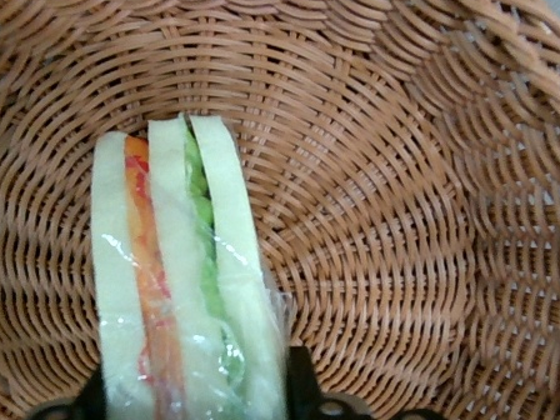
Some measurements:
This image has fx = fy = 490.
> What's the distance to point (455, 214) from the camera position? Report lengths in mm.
About 198 mm.
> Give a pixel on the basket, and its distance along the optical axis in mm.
(395, 153), 189 mm
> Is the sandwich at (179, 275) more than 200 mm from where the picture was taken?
No.
